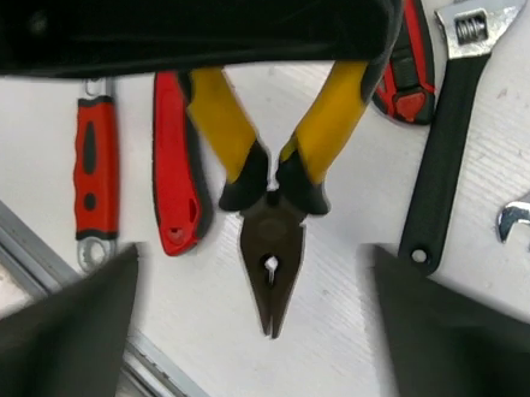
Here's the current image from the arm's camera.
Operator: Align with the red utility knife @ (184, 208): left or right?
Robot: left
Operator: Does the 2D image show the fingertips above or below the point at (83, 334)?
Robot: above
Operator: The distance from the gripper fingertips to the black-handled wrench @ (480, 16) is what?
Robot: roughly 21.1 centimeters
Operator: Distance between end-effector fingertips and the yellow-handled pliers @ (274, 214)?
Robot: roughly 1.7 centimeters
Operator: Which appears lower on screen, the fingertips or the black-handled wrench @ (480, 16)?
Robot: the fingertips
